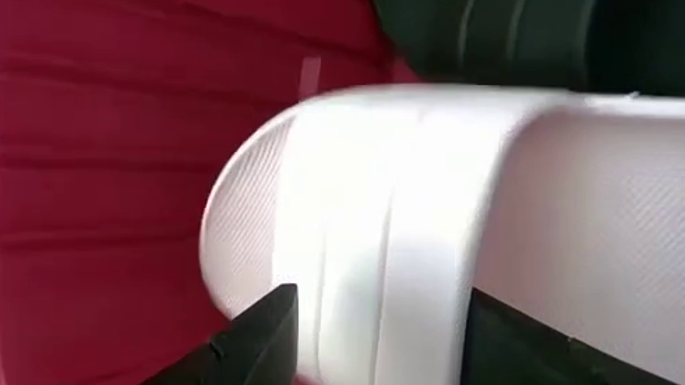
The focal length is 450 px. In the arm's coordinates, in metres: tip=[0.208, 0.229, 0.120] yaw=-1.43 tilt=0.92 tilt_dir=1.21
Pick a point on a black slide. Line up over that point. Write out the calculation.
Black slide: at (601, 27)
Where the gripper would land: (384, 294)
Offset right in the picture ≈ 0.029 m
Offset up in the picture ≈ 0.080 m
Picture right, in the arm's axes = (cos(yaw), sin(yaw)) = (cos(-1.43), sin(-1.43)) = (0.140, -0.990)
Picture up, in the arm's axes = (-sin(yaw), cos(yaw)) = (0.990, 0.140)
Move = offset right × picture right + offset up × picture up = 0.029 × (0.140, -0.990) + 0.080 × (0.990, 0.140) = (0.083, -0.018) m
New position = tip + move = (0.208, 0.229) + (0.083, -0.018) = (0.291, 0.211) m
Length of the move = √(0.083² + (-0.018)²) = 0.085 m
Lined up already (within 0.02 m)? 0.085 ≥ 0.02, so no
